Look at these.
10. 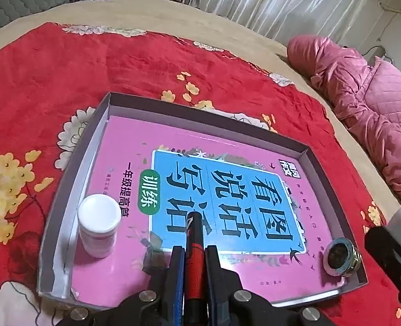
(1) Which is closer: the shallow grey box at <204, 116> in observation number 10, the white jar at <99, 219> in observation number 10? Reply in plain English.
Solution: The white jar, by the look of it.
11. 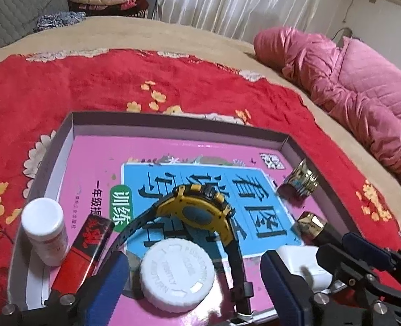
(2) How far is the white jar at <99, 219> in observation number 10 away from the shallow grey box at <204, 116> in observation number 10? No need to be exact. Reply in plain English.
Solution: Best guess: 202 mm.
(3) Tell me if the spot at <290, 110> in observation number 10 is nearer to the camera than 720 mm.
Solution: Yes
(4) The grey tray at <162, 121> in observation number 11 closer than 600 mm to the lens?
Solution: Yes
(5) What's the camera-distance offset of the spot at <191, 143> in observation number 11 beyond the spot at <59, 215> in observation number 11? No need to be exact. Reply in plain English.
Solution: About 173 mm.
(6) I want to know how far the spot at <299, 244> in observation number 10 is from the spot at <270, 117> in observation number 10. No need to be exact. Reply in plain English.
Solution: It comes to 250 mm.
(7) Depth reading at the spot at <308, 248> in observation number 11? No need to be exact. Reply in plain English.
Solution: Looks like 169 mm.
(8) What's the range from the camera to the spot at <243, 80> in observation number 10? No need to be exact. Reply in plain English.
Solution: 479 mm, roughly.
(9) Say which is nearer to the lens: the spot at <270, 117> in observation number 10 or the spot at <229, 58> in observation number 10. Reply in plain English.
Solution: The closer one is the spot at <270, 117> in observation number 10.
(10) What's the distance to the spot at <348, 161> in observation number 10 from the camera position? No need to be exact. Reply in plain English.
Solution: 453 mm.
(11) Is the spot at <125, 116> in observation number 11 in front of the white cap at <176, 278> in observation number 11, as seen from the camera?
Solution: No
